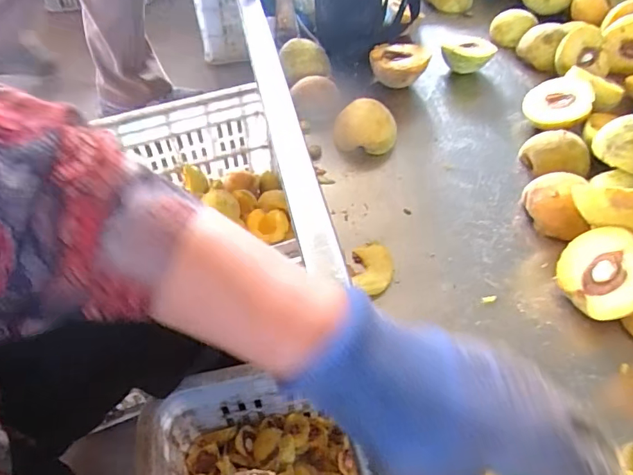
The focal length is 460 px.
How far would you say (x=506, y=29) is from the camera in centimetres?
58.9

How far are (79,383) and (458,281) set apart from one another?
320 millimetres

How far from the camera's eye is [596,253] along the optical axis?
0.34 metres

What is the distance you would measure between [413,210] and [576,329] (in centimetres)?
15.9

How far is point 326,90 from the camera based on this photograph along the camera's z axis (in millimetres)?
496

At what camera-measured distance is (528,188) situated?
0.41 m

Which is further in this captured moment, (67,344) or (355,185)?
(355,185)

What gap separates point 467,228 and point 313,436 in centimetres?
30.0

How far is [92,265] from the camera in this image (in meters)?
0.20

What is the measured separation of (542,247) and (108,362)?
380 mm

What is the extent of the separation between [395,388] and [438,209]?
0.868 ft

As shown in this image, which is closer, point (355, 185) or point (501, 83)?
point (355, 185)

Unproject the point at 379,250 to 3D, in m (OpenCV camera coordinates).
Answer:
(0.052, 0.011, 0.384)

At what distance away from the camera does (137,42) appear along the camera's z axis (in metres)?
1.08

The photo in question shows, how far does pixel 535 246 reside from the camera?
15.57 inches

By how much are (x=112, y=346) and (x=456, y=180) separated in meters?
0.34

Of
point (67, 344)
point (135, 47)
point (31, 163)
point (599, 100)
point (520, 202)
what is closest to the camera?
point (31, 163)

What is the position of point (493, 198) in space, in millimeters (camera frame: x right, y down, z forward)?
(164, -36, 428)

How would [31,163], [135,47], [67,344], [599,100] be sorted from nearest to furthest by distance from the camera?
[31,163], [67,344], [599,100], [135,47]

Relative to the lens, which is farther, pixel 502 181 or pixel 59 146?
pixel 502 181

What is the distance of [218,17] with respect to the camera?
4.222 ft

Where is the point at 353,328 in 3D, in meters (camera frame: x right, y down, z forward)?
(0.015, 0.037, 0.190)

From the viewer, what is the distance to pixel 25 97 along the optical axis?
218 millimetres
